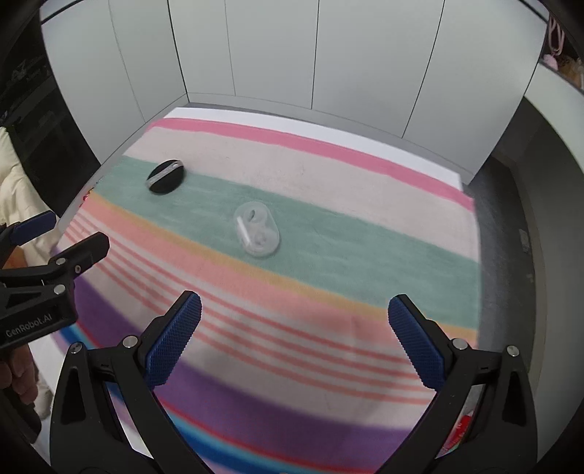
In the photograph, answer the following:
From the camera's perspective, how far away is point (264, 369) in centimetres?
15.8

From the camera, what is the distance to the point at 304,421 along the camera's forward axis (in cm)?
13.4

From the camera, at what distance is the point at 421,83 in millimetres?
662

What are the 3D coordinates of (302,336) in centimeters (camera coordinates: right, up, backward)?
(0.8, -8.9, -17.3)

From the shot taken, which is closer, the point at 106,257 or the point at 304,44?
the point at 106,257

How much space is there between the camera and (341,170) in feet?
0.886

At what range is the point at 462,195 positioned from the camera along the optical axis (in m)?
0.259

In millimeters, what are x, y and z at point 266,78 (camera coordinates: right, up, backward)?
(-134, 774, -951)

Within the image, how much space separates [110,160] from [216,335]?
1.302 m

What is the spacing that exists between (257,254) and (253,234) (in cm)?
1.9

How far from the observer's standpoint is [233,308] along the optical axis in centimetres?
18.4

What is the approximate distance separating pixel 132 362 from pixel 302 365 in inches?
5.62

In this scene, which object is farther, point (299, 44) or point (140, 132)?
point (140, 132)

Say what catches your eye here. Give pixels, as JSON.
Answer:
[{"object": "small clear oval case", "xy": [257, 230]}]

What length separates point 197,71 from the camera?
40.59 inches

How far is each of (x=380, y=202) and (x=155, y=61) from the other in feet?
4.707

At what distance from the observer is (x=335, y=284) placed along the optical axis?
0.647ft

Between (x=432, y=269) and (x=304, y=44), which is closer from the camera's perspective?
(x=432, y=269)
